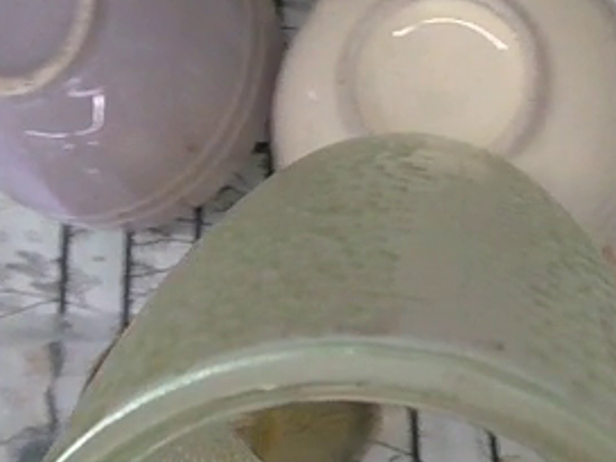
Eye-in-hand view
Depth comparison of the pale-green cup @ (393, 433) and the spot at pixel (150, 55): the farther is the pale-green cup @ (393, 433).
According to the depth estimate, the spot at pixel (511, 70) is 213 millimetres from the camera.
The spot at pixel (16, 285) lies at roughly 344 millimetres from the camera.
